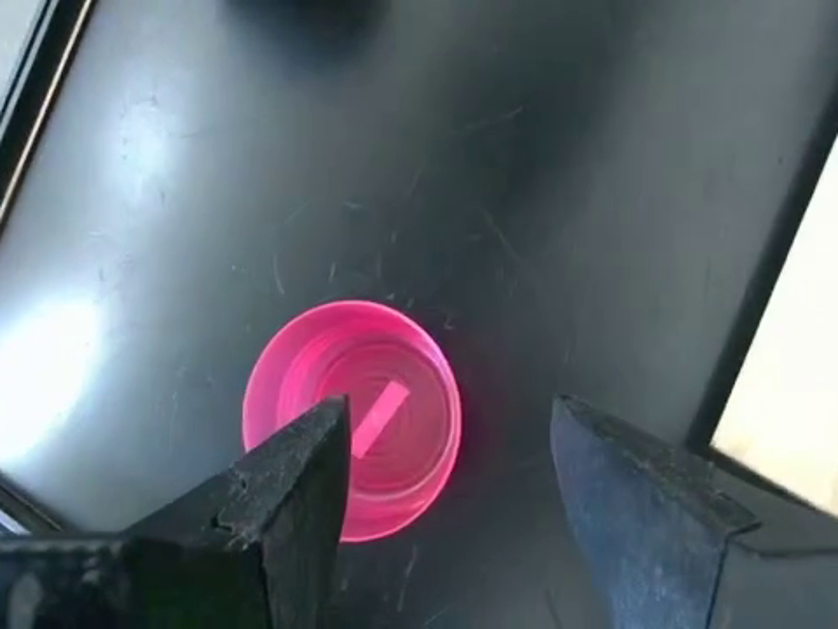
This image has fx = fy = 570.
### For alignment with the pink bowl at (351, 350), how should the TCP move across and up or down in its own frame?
left by 40 millimetres; down by 73 millimetres

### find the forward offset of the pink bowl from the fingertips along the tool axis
208 millimetres

